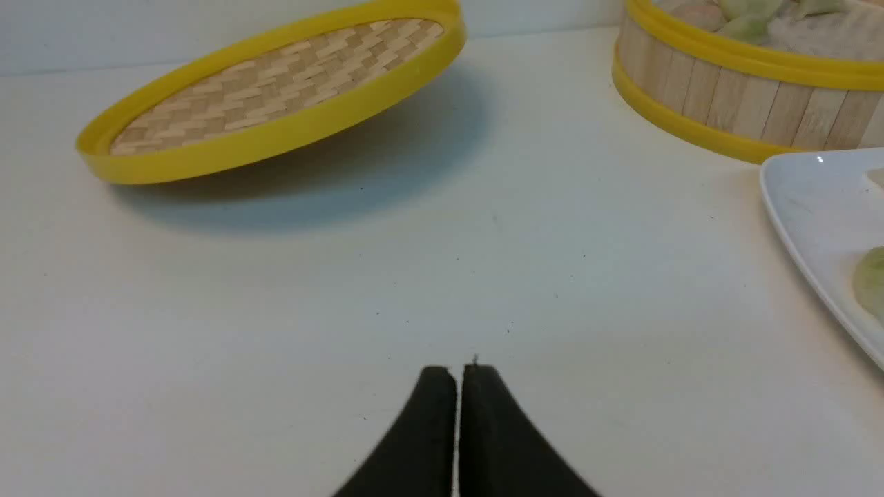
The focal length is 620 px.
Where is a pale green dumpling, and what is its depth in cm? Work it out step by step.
Location: (747, 28)
Edges: (727, 23), (767, 34)
Apparent size = √((767 - 727)² + (34 - 23)²) = 41 px
Real size ≈ 3.0 cm
Depth = focal length × real size / apparent size = 620 × 3.0 / 41 = 45.4 cm
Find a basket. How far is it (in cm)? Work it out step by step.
Location: (756, 102)
Edges: (732, 156), (762, 47)
Apparent size = √((762 - 732)² + (156 - 47)²) = 113 px
Real size ≈ 6.8 cm
Depth = focal length × real size / apparent size = 620 × 6.8 / 113 = 37.3 cm
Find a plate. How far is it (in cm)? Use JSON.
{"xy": [824, 199], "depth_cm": 35.0}
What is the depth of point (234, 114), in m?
0.44
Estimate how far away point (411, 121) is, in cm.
45.3
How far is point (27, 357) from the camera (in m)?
0.30
